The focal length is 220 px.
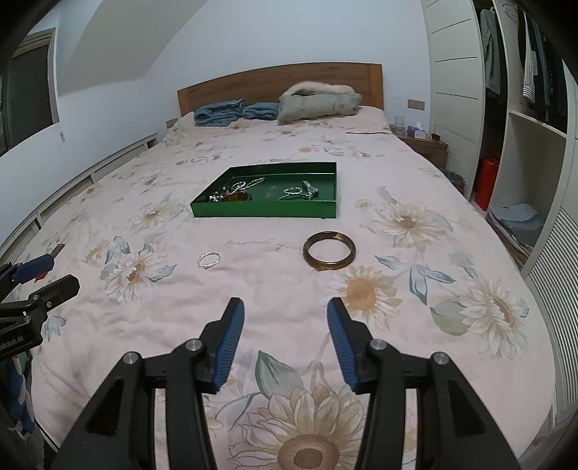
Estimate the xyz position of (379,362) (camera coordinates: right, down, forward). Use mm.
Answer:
(33, 42, 66)

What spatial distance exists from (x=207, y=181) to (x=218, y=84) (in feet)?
5.212

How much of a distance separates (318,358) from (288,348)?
1.26 inches

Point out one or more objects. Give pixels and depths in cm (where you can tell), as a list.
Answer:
- thin silver bracelet (208,259)
- green tray (266,210): 40.5 cm
- brown amber bangle (329,250)

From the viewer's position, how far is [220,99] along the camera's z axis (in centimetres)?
162.1

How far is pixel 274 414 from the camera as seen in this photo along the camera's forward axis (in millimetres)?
154

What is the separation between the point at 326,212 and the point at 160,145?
1.572 meters

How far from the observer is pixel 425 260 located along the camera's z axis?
0.272 metres

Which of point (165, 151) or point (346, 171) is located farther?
point (165, 151)

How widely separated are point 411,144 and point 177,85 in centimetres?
214.7

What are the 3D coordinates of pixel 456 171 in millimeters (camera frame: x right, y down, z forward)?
(1218, -517, 1186)

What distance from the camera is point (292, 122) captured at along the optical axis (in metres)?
1.272

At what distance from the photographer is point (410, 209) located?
376 millimetres

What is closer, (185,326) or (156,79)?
(185,326)

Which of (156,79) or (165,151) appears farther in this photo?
(156,79)

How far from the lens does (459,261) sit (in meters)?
0.256

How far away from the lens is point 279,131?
114.8 centimetres

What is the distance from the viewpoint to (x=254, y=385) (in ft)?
0.588
